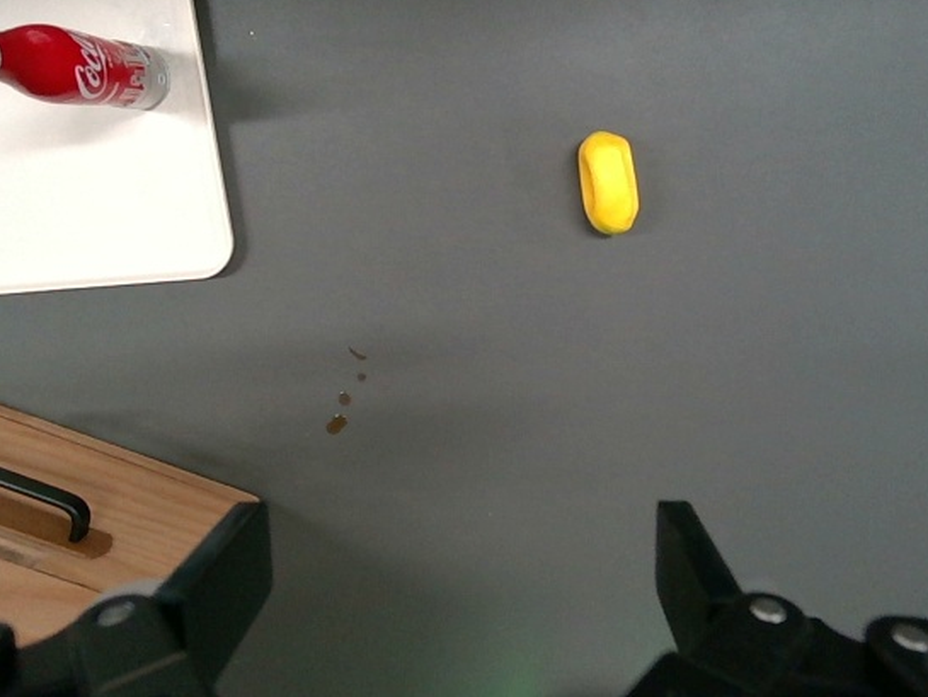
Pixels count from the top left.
To get my fingers lined up with the bottle, which way and how far do I move sideways?
[a] 28.2 cm to the left
[b] 28.2 cm to the right
Answer:
a
Along the gripper's pointing direction, how far is the fingertip plane from the bottle?
[a] 14.6 cm
[b] 29.3 cm
Answer:
b
To aim at the bottle, must I shift up or down in what my camera sees?
[a] down
[b] up
Answer:
b
